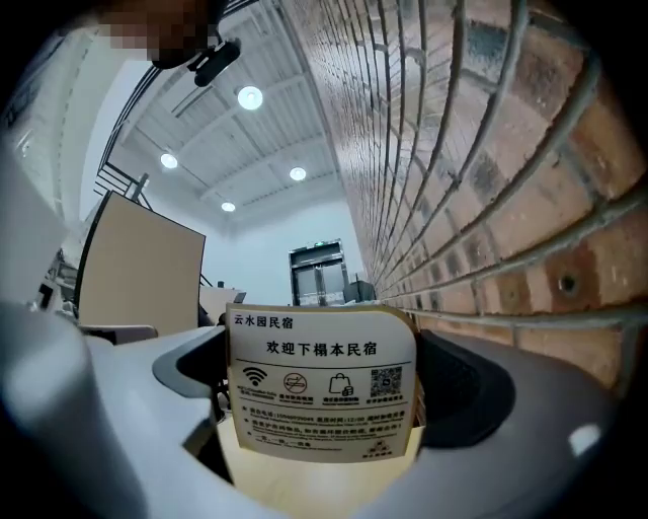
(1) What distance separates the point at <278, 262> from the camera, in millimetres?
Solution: Approximately 5335 mm.
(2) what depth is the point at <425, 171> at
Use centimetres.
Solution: Approximately 22.0 cm.
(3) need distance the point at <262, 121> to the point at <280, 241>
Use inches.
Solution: Approximately 158.9 in.
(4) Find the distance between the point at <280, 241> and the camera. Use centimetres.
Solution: Approximately 557.2 cm.
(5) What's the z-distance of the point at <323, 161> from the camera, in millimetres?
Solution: Approximately 5272 mm.
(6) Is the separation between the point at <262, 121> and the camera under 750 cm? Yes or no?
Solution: Yes.
